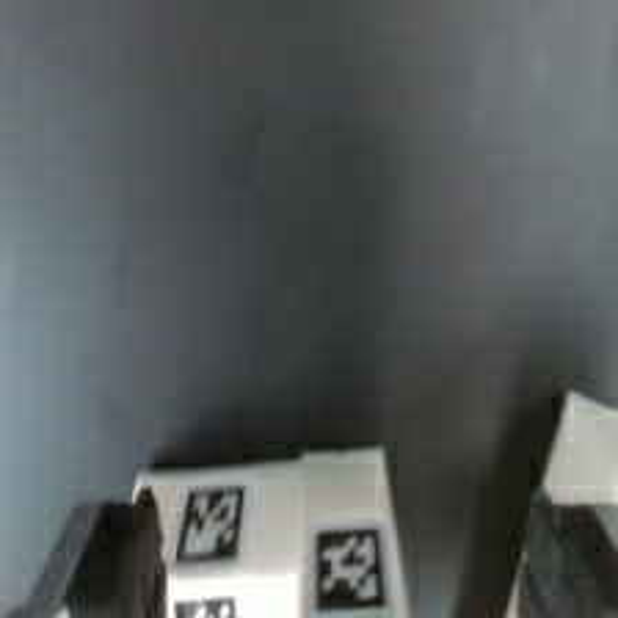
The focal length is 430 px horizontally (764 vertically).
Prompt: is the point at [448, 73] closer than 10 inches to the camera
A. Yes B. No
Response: A

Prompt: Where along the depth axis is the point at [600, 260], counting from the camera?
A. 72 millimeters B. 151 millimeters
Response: B

